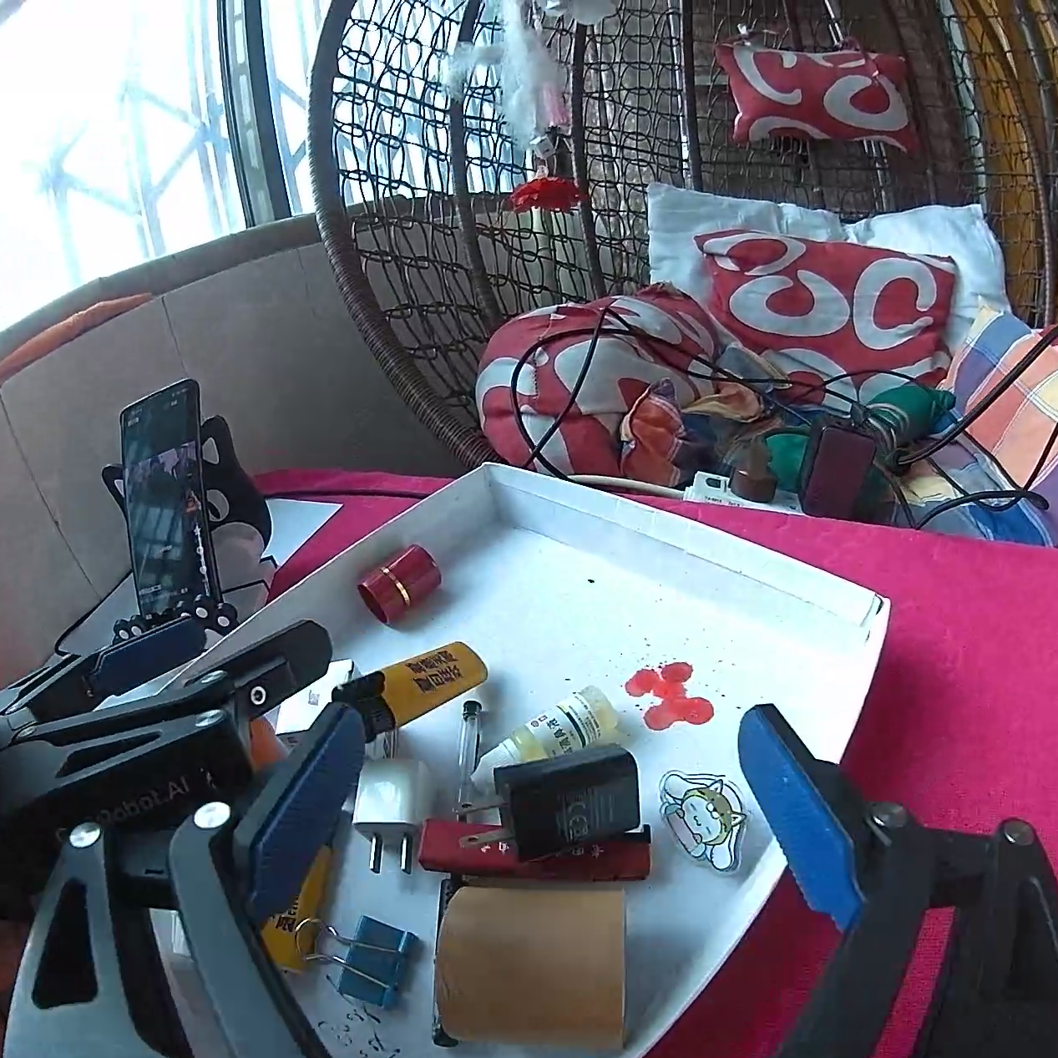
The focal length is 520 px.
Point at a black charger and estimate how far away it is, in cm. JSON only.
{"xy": [569, 802], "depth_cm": 14.5}
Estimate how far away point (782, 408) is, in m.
0.526
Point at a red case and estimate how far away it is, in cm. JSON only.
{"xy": [539, 857], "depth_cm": 14.5}
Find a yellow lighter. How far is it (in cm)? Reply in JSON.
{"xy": [422, 677], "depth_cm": 19.4}
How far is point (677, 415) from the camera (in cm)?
37.8
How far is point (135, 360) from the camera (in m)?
0.346
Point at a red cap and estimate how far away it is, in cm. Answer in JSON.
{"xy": [399, 581], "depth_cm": 26.9}
